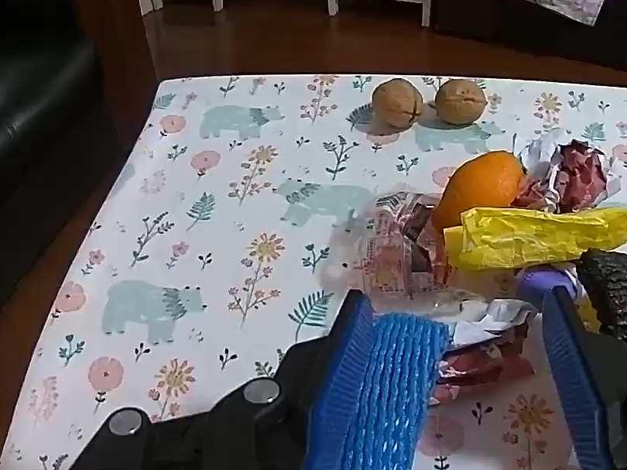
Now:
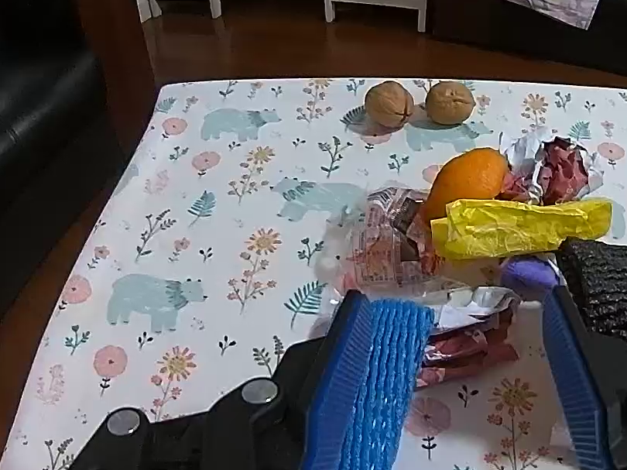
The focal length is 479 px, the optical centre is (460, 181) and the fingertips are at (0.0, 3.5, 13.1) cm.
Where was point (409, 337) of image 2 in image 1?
[422, 354]
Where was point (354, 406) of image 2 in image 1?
[363, 429]
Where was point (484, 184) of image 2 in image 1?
[500, 190]
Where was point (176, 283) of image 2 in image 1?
[173, 291]
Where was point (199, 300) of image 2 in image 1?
[198, 309]
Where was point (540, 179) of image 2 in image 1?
[557, 184]
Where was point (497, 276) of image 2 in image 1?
[511, 285]
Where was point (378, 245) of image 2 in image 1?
[387, 254]
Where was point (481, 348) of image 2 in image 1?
[497, 364]
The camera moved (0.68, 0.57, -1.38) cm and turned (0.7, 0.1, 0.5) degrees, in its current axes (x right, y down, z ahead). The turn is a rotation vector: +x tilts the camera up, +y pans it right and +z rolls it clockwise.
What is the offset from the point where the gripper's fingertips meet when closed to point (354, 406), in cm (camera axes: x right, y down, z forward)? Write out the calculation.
Match in image 1: (363, 429)
Lens distortion: too large to triangulate
Estimated depth ≈ 17.8 cm
Right of the camera ≈ -4.3 cm
Down from the camera ≈ 9.3 cm
Offset = (right, down, depth) − fingertips = (-4.3, 9.3, 17.8) − (0.0, 3.5, 13.1) = (-4.3, 5.8, 4.7) cm
If I closed now, would that point be between the fingertips? no
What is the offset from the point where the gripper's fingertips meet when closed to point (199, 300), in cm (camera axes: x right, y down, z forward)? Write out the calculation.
Match in image 1: (198, 309)
Lens distortion: too large to triangulate
Estimated depth ≈ 23.5 cm
Right of the camera ≈ -14.7 cm
Down from the camera ≈ 6.7 cm
Offset = (right, down, depth) − fingertips = (-14.7, 6.7, 23.5) − (0.0, 3.5, 13.1) = (-14.7, 3.2, 10.4) cm
If I closed now, would that point be between the fingertips? no
